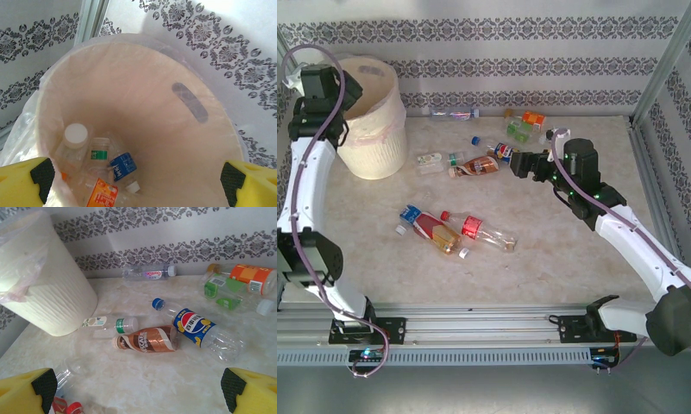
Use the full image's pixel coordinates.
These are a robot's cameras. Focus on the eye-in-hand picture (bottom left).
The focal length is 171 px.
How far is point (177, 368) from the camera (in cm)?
36.2
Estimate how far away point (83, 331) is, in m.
0.54
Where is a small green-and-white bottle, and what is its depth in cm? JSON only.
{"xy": [110, 323], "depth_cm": 44.5}
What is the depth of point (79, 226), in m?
0.55
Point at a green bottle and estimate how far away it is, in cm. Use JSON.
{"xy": [222, 291], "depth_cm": 37.8}
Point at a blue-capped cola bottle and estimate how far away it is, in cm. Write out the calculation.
Location: (195, 328)
Opposite edges: (190, 339), (202, 316)
Size in pixels = sqrt((202 - 190)**2 + (339 - 316)**2) = 26 px
Actual size ~ 5.4 cm
Depth = focal length * actual size / size in pixels = 171 * 5.4 / 26 = 35.5 cm
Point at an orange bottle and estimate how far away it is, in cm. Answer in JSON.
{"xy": [246, 273], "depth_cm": 37.9}
